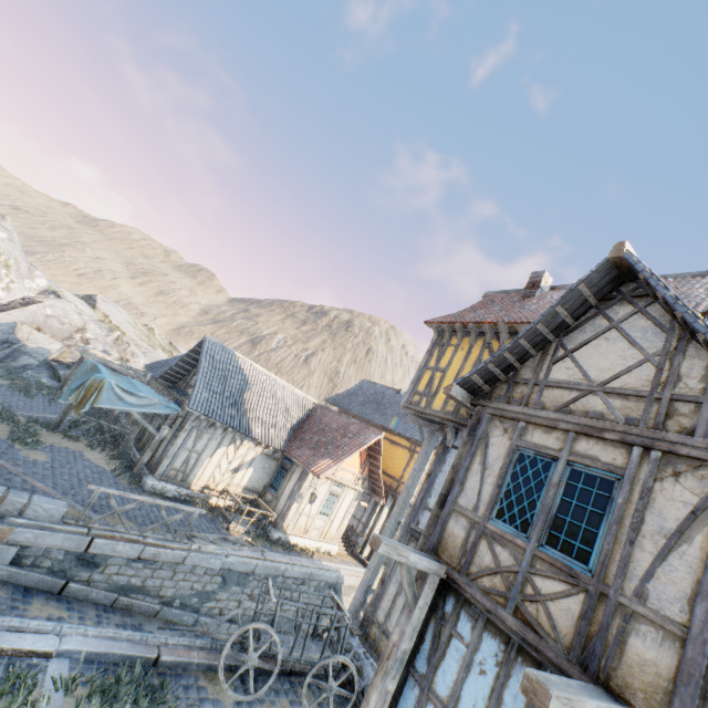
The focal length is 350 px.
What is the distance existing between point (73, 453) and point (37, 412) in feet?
13.4

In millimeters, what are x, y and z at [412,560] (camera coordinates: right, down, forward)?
(906, 3219, 5523)

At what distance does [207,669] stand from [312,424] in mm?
12553

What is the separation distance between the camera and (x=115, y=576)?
9.69 m

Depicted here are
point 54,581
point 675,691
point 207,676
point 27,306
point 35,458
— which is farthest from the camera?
point 27,306

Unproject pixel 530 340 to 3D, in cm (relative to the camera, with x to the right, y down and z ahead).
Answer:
(331, -26, 664)

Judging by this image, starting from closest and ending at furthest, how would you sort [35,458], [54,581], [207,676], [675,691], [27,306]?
[675,691], [207,676], [54,581], [35,458], [27,306]

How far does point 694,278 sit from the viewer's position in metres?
9.06

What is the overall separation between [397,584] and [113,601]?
7745 millimetres

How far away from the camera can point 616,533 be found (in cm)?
444

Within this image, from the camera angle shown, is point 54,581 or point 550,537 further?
point 54,581

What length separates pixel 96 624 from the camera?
28.7 ft

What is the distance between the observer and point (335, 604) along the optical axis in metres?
8.55

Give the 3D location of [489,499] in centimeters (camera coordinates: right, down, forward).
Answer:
(227, 244, 594)

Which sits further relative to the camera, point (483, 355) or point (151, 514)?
point (151, 514)

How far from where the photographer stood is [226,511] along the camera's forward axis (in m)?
15.8

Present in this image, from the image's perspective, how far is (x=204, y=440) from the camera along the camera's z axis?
49.6 feet

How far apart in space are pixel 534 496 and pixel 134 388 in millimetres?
14415

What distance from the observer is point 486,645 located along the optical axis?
5066 millimetres

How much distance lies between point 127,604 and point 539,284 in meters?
15.8

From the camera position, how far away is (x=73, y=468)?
12242 mm

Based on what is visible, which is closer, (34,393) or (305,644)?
(305,644)

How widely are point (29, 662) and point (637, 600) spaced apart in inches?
335
